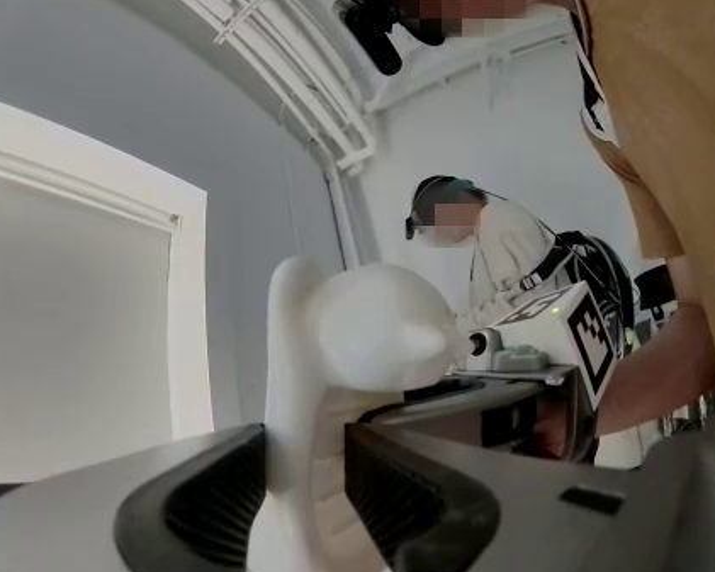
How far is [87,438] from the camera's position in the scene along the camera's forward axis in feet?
1.102

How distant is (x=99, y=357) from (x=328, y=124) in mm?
1959

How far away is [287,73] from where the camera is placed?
51.01 inches

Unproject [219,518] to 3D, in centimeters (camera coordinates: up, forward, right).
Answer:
(-7.0, 5.1, -3.8)

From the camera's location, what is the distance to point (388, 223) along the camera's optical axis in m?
2.258

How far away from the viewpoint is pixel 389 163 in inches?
94.02

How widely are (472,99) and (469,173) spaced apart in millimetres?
859

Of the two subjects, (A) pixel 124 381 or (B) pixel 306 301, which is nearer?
(B) pixel 306 301

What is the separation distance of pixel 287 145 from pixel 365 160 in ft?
3.008

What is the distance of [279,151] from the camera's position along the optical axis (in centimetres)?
143.4

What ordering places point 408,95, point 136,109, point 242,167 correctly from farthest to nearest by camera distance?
point 408,95 → point 242,167 → point 136,109

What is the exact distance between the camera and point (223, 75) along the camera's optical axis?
44.85 inches

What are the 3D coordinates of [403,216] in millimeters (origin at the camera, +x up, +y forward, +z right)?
(598, 2216, 401)

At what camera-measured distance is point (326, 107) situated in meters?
1.670

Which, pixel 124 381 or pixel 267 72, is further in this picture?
pixel 267 72

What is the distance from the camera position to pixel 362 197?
2411 millimetres

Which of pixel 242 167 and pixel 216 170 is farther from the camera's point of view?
pixel 242 167

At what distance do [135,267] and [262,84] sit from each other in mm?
1521

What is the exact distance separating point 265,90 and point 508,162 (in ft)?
6.182

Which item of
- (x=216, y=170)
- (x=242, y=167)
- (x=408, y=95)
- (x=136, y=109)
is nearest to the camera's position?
(x=136, y=109)

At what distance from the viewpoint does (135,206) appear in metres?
0.645

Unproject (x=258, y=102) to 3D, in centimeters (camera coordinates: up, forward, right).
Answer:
(123.9, 143.2, -59.5)

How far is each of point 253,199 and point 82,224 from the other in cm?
66.5
